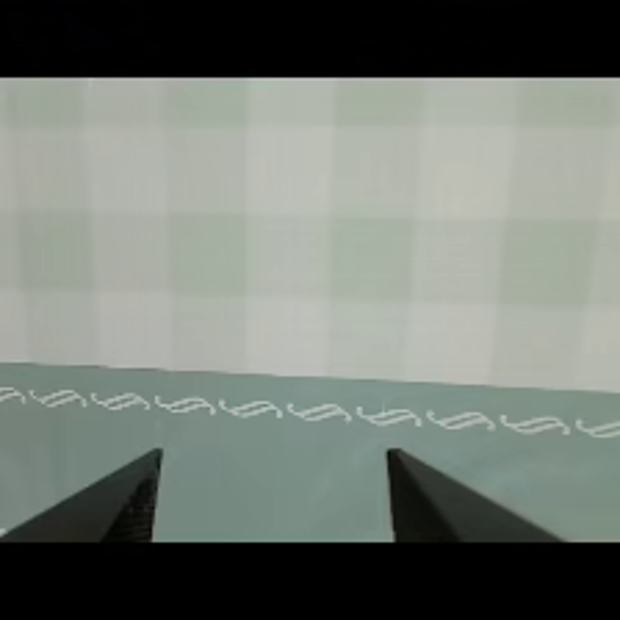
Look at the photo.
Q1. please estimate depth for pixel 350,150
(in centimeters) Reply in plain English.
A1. The camera sees pixel 350,150 at a depth of 29.4 cm.

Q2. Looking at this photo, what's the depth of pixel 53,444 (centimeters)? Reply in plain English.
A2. Pixel 53,444 lies at roughly 35.2 cm from the camera.

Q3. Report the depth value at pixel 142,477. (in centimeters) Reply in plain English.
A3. Pixel 142,477 lies at roughly 17.2 cm from the camera.

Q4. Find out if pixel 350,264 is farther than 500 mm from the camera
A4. No

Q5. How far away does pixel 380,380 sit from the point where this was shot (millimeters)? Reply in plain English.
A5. The estimated depth of pixel 380,380 from the camera is 319 mm.

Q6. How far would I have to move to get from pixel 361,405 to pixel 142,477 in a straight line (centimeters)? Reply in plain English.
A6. The vector from pixel 361,405 to pixel 142,477 has a length of 17.2 cm.

